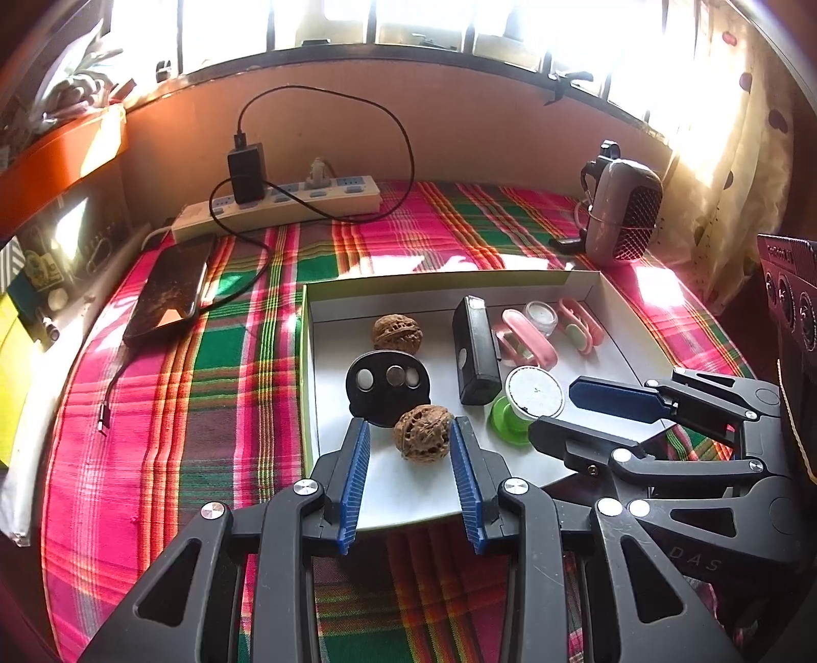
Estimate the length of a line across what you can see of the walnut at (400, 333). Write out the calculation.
True span ≈ 3.0 cm
Endpoints: (372, 330), (422, 336)
Apparent span = sqrt((422 - 372)^2 + (336 - 330)^2) = 50 px
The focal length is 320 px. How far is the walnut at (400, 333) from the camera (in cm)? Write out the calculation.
Depth = focal length * true span / apparent span = 320 * 3.0 / 50 = 19.2 cm
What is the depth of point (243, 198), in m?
0.300
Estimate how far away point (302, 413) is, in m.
0.130
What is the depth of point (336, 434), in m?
0.159
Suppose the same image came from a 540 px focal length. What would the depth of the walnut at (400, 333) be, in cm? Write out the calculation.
Depth = focal length * true span / apparent span = 540 * 3.0 / 50 = 32.4 cm
